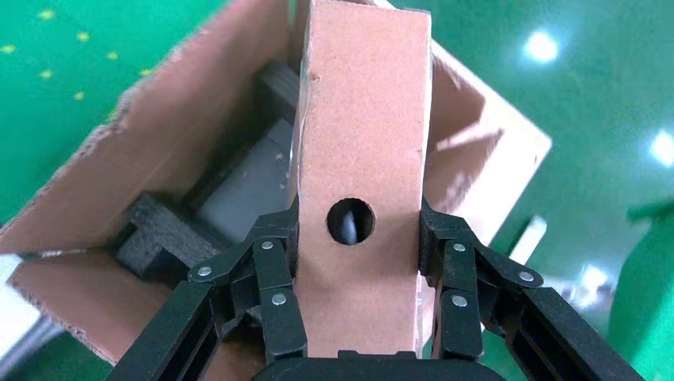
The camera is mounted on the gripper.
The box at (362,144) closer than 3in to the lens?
No.
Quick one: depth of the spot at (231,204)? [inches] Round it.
20in.
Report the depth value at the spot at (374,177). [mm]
136mm.
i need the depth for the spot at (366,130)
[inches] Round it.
5in.
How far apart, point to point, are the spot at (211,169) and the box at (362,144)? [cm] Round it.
41cm.
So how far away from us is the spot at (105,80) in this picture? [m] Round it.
0.50m.
